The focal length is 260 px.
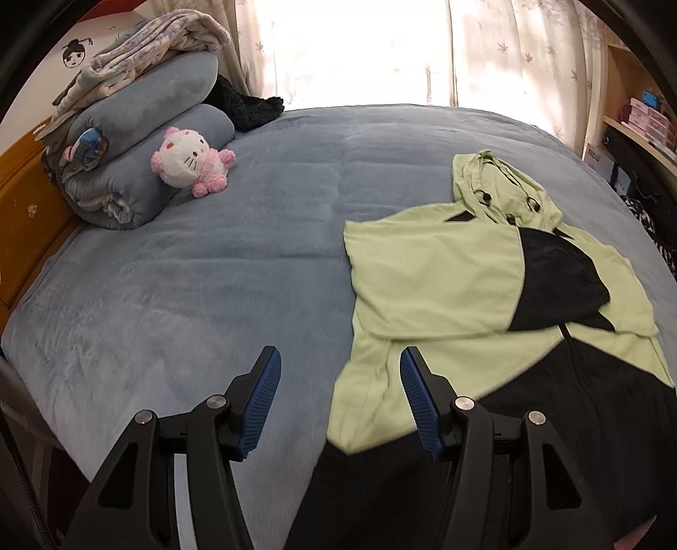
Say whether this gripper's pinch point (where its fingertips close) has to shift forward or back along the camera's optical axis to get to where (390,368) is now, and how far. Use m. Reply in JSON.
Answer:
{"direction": "forward", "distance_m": 0.103}

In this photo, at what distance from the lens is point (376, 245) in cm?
35.8

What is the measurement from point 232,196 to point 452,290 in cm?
48.8

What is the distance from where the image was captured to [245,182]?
1.845ft

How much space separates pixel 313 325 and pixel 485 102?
1350 mm

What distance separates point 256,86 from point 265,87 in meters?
0.050

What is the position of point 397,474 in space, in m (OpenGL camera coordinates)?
(0.047, -0.145, -0.161)

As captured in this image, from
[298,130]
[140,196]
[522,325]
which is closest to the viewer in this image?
[522,325]

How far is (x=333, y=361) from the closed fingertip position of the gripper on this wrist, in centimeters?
13.3

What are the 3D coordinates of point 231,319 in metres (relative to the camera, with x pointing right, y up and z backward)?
(-0.131, -0.039, -0.305)

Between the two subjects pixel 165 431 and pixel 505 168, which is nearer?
pixel 165 431

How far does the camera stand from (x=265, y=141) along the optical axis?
2.411 ft

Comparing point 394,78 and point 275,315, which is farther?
point 394,78

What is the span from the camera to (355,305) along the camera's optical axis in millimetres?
289

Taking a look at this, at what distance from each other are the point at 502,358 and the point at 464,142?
656 millimetres

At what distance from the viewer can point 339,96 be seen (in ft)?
3.334

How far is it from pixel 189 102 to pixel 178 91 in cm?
8.3

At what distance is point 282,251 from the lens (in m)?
0.386

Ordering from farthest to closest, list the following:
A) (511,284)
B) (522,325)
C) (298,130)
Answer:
1. (298,130)
2. (511,284)
3. (522,325)

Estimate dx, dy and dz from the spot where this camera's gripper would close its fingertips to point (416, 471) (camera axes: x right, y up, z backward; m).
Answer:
(0.062, -0.108, -0.030)

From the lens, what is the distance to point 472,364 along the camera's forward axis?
225 millimetres

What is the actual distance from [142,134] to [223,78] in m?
0.639

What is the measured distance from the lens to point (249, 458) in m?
0.190

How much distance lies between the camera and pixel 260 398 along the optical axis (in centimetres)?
8.5

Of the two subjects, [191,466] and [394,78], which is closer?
[191,466]

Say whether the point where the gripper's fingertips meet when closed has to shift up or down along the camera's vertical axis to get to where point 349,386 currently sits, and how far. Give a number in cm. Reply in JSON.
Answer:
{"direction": "down", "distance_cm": 5.4}

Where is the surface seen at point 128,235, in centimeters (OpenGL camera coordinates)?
(-54.7, 13.9, -51.5)
